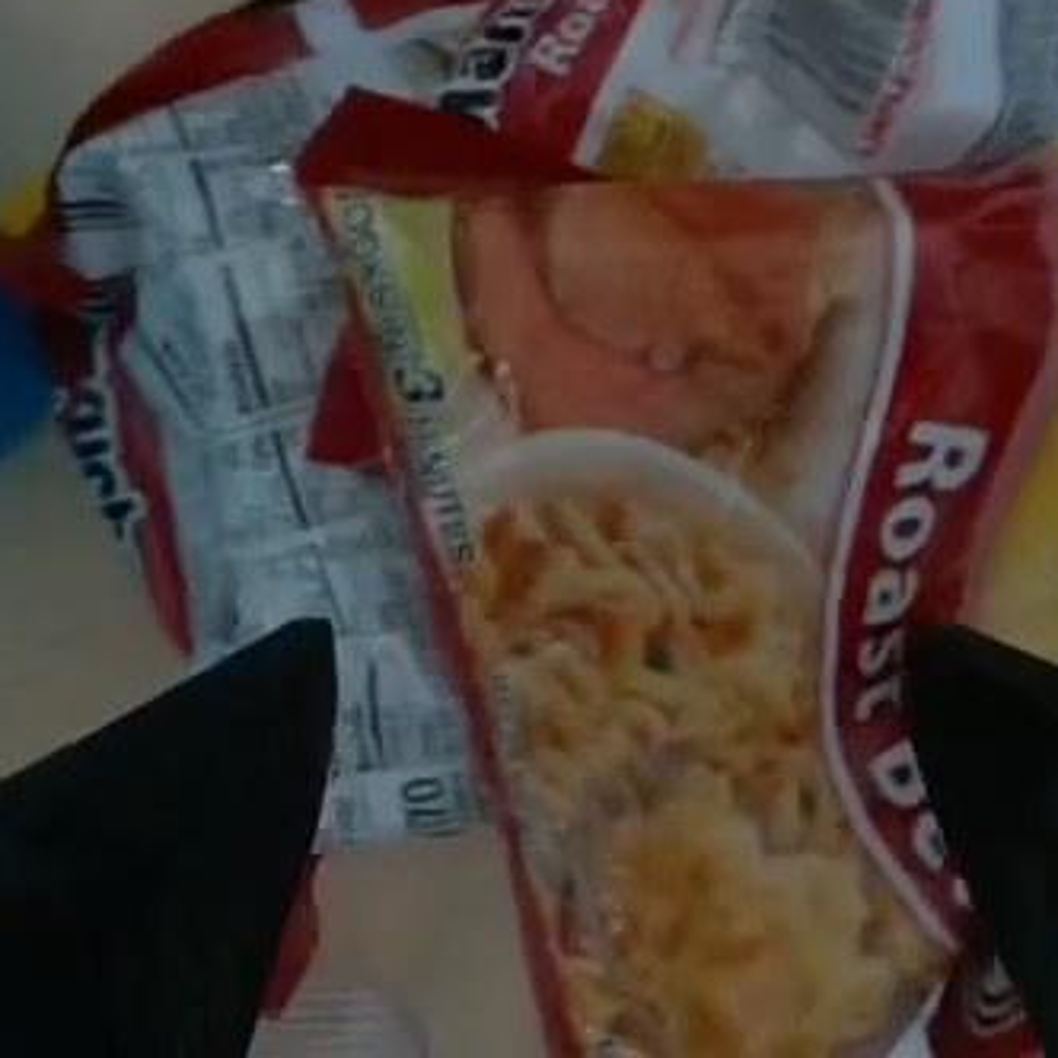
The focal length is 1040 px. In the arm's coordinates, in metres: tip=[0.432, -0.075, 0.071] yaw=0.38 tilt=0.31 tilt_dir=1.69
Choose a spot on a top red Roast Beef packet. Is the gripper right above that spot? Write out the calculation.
Top red Roast Beef packet: pixel (696, 549)
Going straight down, the gripper lands at: (639, 672)
Offset right in the picture ≈ 0.006 m
Offset up in the picture ≈ 0.014 m
Picture right, in the arm's axes = (cos(yaw), sin(yaw)) = (cos(0.38), sin(0.38)) = (0.929, 0.371)
Picture up, in the arm's axes = (-sin(yaw), cos(yaw)) = (-0.371, 0.929)
Move = offset right × picture right + offset up × picture up = 0.006 × (0.929, 0.371) + 0.014 × (-0.371, 0.929) = (0.000, 0.015) m
Target = tip + move = (0.432, -0.075) + (0.000, 0.015) = (0.432, -0.060) m
Distance to move = √(0.000² + 0.015²) = 0.015 m
Lined up (within 0.02 m)? 0.015 < 0.02, so yes
